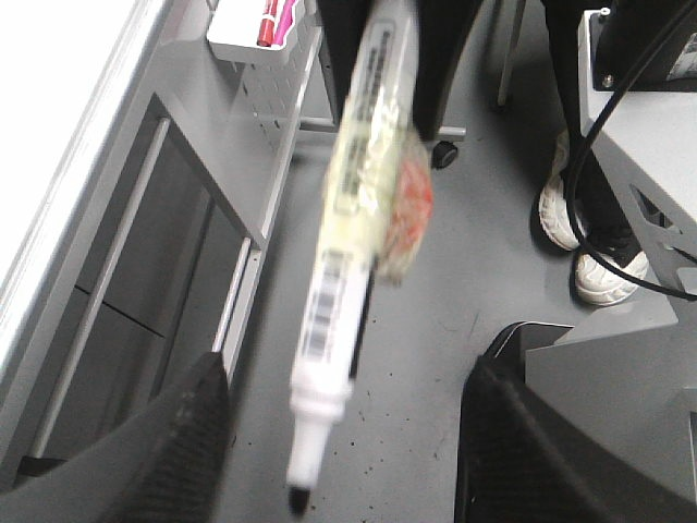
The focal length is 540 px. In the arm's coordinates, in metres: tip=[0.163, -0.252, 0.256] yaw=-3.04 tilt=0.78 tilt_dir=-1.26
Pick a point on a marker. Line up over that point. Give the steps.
Marker: pixel (349, 241)
Spot straight below the gripper: (347, 392)
Offset right in the picture ≈ 0.002 m
Offset up in the picture ≈ 0.030 m
Picture right, in the arm's axes = (cos(yaw), sin(yaw)) = (cos(-3.04), sin(-3.04)) = (-0.995, -0.101)
Picture up, in the arm's axes = (-sin(yaw), cos(yaw)) = (0.101, -0.995)
Move = offset right × picture right + offset up × picture up = 0.002 × (-0.995, -0.101) + 0.030 × (0.101, -0.995) = (0.001, -0.030) m
New position = tip + move = (0.163, -0.252) + (0.001, -0.030) = (0.164, -0.282) m
Distance to move = √(0.001² + (-0.030)²) = 0.030 m
Lined up already (within 0.02 m)? 0.030 ≥ 0.02, so no
